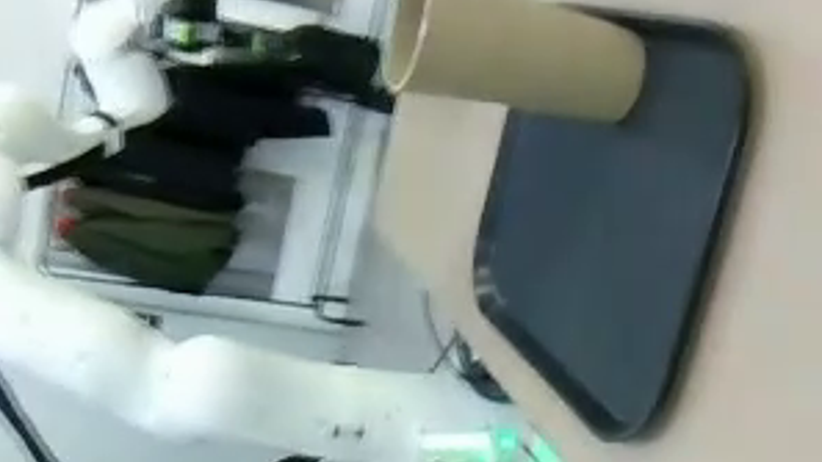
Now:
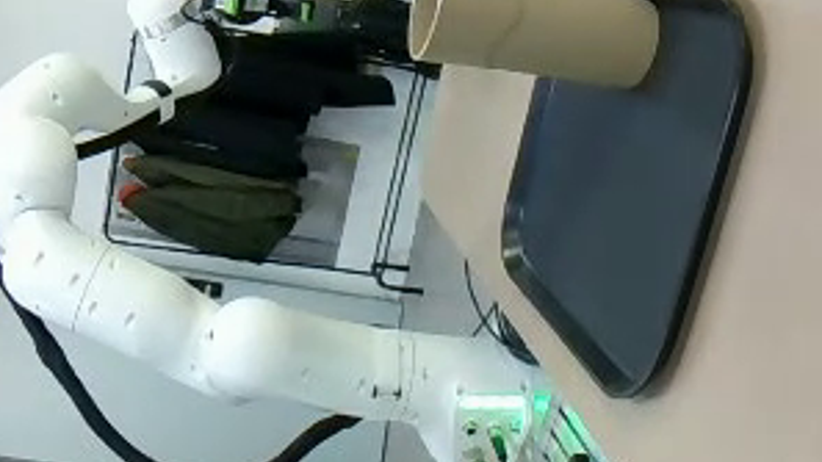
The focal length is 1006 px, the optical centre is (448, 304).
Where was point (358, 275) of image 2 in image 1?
[297, 307]
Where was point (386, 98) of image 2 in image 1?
[322, 129]
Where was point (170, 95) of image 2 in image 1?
[117, 127]
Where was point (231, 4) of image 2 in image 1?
[182, 33]
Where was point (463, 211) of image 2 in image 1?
[429, 246]
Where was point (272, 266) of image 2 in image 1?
[211, 299]
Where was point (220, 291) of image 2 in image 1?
[160, 325]
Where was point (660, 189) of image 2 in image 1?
[649, 226]
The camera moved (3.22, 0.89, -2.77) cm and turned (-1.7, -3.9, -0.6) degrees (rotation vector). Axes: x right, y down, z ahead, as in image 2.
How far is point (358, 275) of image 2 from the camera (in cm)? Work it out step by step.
In image 1: (297, 307)
Lens distortion: small
Corrected for the turn = (297, 307) rotated by (1.7, 3.9, 0.6) degrees = (367, 276)
Shift in x = 367 - 358 = 9 px, too small to triangulate
Depth ≈ 459.3 cm
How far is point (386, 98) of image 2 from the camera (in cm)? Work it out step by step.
In image 1: (322, 129)
Lens distortion: small
Corrected for the turn = (322, 129) rotated by (1.7, 3.9, 0.6) degrees = (393, 98)
Shift in x = 393 - 386 = 7 px, too small to triangulate
Depth ≈ 419.4 cm
